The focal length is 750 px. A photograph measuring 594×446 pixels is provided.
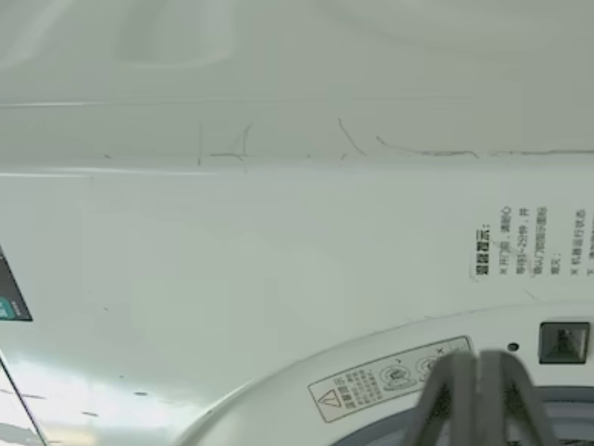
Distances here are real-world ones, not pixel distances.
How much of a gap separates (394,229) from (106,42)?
200 millimetres

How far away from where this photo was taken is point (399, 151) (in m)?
0.27

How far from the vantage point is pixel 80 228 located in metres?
0.31

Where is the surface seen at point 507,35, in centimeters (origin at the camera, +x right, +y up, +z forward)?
(10.2, 9.2, 36.8)

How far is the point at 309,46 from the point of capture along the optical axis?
0.38 metres

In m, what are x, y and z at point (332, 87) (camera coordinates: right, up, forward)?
(0.016, 0.056, 0.328)

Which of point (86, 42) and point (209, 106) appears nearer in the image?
point (209, 106)

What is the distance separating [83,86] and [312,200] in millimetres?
129

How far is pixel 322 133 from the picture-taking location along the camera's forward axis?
0.947 ft

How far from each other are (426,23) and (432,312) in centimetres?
17.1

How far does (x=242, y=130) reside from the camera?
29.9 cm

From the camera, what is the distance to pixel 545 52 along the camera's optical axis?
13.48 inches

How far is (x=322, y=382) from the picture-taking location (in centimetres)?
35.0

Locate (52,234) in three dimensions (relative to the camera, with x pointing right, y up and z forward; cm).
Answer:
(-9.0, -0.6, 31.1)

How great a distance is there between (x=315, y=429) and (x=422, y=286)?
0.12 metres

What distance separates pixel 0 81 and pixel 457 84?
19.8 centimetres

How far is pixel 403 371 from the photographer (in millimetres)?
340

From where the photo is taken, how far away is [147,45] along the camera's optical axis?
15.77 inches

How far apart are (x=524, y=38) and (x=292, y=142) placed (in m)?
0.15
